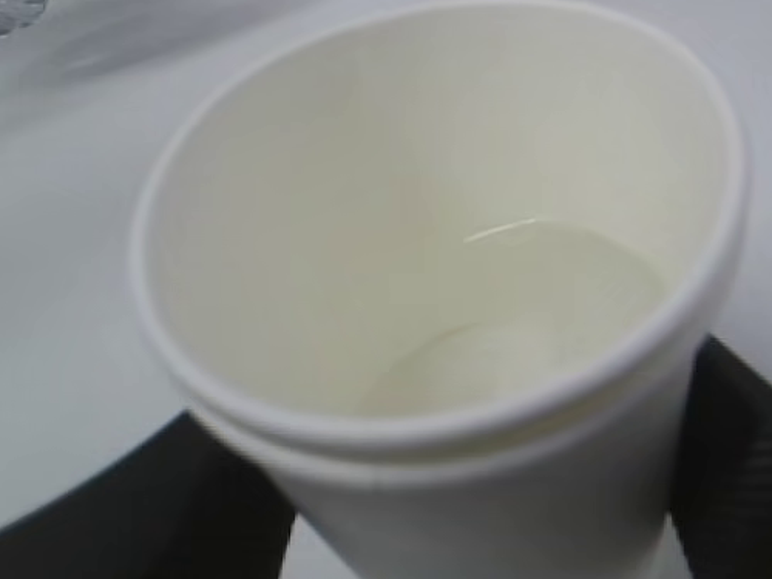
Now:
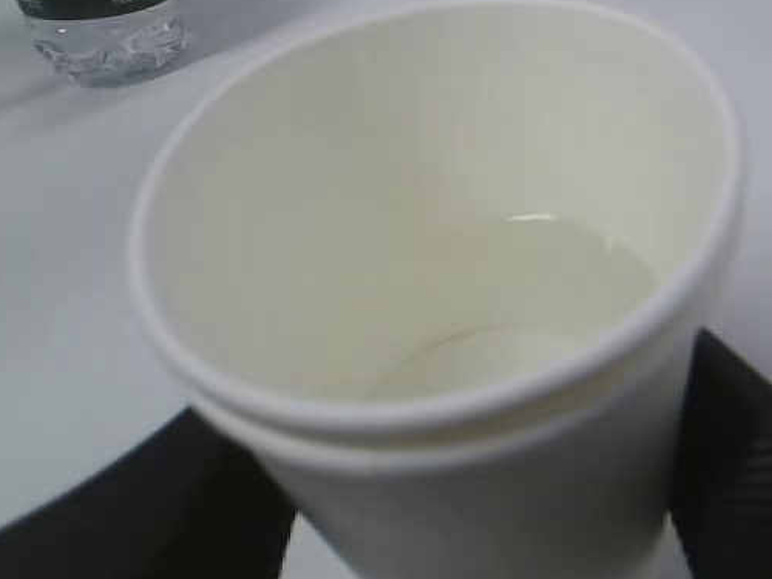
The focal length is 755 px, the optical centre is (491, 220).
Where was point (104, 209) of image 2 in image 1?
[69, 227]
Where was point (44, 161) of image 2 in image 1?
[11, 178]
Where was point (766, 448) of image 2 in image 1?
on the gripper
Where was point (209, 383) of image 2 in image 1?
moved
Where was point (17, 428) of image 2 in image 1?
out of view
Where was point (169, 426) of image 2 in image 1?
on the gripper
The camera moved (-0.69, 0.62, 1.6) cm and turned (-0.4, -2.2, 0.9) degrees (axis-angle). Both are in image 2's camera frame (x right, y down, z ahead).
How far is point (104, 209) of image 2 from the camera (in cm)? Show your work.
In image 1: (69, 227)
Lens distortion: small
Corrected for the turn = (69, 227) rotated by (0.4, 2.2, -0.9) degrees = (106, 228)
Parallax in y = 228 − 209 = 19 px
Pixels from centre = 228 − 220 = 8 px
Depth = (focal length × move down − pixels from centre × move ahead) / parallax = (755 × 0.62 − 8 × 1.6) / 19 = (468.1 − 12.8) / 19 = 455.3 / 19 = 24.0 cm
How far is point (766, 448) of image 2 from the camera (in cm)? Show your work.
In image 1: it moves with the camera, so can't triangulate
Estimated depth ≈ 8.5 cm
